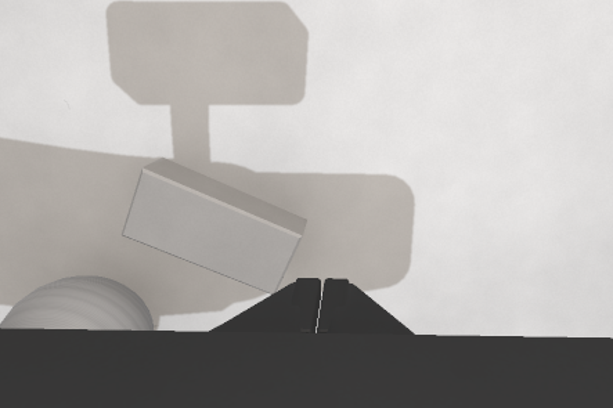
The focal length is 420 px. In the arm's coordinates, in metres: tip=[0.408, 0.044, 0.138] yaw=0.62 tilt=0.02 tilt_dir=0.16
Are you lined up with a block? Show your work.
Block: pixel (213, 224)
Where the gripper would land: (331, 220)
Gap right in the image ≈ -0.047 m
Gap up in the image ≈ 0.005 m
Image right, in the arm's axes = (cos(yaw), sin(yaw)) = (cos(0.62), sin(0.62)) = (0.814, 0.581)
Image up, in the arm's axes = (-sin(yaw), cos(yaw)) = (-0.581, 0.814)
Move = gap right · image right + gap up · image up = -0.047 · (0.814, 0.581) + 0.005 · (-0.581, 0.814) = (-0.041, -0.023) m
New position = tip + move = (0.408, 0.044) + (-0.041, -0.023) = (0.367, 0.021) m
Length of the move = √((-0.041)² + (-0.023)²) = 0.047 m
Lined up (within 0.02 m)? 0.047 ≥ 0.02, so no
